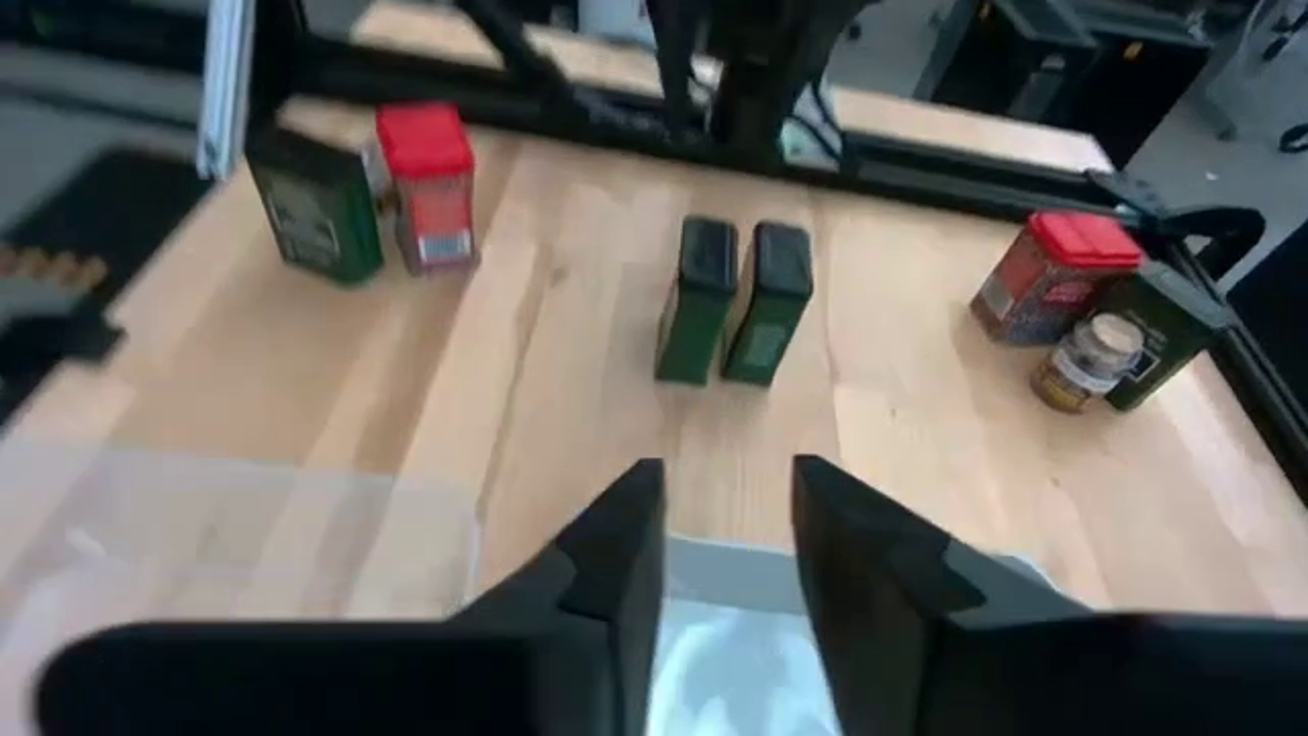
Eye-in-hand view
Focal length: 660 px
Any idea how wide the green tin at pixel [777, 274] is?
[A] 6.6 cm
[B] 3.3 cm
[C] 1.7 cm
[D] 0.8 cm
[B]
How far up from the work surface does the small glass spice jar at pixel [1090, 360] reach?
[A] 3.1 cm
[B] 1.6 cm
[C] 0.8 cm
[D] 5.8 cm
[D]
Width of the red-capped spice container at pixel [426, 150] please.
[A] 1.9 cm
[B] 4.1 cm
[B]
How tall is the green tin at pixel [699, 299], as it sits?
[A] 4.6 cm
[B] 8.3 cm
[B]
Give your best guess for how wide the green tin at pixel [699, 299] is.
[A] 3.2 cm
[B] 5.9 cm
[A]
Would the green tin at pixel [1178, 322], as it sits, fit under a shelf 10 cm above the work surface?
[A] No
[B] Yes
[B]
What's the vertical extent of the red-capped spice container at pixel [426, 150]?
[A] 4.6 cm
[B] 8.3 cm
[B]
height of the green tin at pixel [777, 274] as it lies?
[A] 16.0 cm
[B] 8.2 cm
[B]
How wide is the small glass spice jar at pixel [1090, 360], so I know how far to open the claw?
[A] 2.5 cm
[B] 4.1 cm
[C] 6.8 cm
[B]
